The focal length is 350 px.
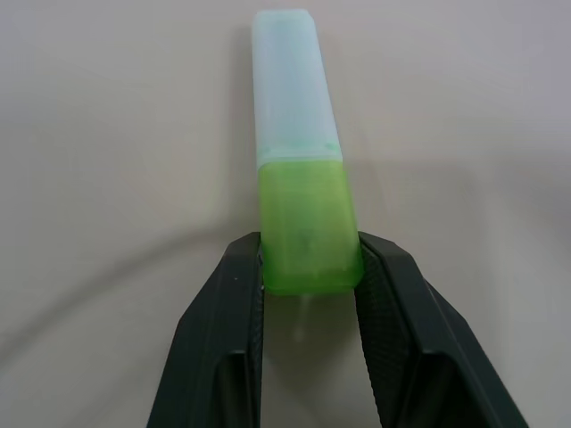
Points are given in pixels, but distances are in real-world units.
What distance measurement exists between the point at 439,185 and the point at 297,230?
55mm

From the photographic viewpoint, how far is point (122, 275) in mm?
95

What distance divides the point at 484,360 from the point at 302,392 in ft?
0.132

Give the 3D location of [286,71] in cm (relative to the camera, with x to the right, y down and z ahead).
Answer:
(0.1, -4.8, 11.7)

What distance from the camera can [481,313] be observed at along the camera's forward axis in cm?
9.5

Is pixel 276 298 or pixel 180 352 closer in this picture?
pixel 180 352

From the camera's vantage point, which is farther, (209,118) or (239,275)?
(209,118)

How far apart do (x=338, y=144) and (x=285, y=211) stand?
0.098 feet

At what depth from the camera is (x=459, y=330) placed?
6.3cm

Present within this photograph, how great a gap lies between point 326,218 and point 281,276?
19mm

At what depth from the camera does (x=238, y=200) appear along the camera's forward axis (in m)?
0.103

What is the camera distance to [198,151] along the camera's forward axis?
4.40 inches

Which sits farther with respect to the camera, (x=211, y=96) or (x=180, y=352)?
(x=211, y=96)

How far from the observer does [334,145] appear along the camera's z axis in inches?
4.05

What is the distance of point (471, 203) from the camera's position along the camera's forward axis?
4.45 inches

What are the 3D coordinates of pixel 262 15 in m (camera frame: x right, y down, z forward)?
(-0.008, -0.076, 0.131)

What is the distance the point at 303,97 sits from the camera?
0.364 ft

